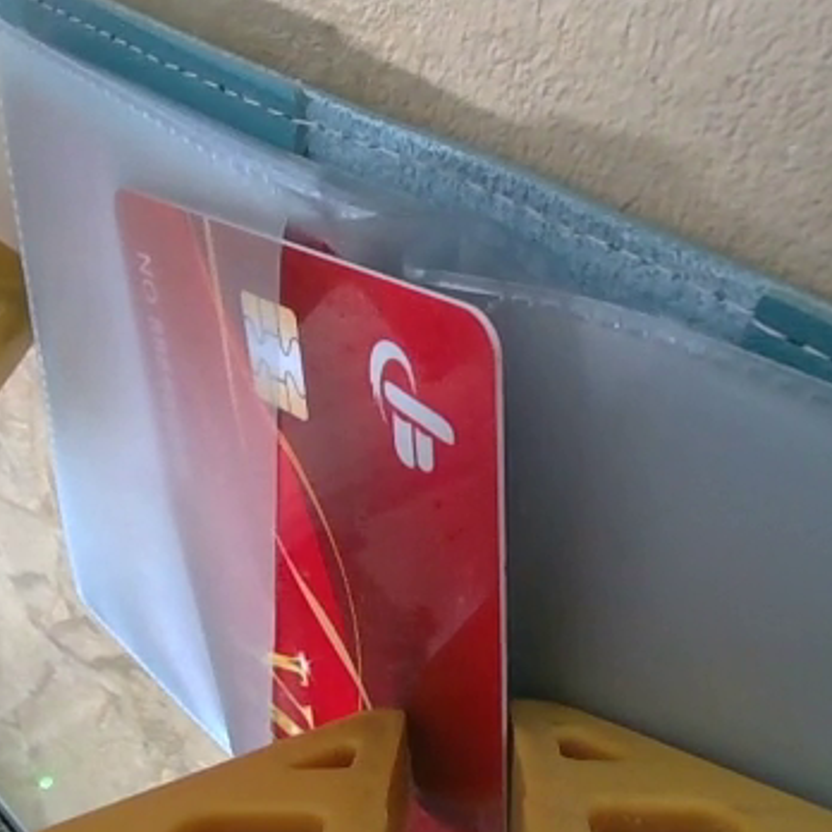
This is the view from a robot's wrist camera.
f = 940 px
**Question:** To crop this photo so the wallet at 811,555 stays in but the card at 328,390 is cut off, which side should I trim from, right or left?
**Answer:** Left.

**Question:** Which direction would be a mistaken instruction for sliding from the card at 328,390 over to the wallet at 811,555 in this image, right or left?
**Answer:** Left.

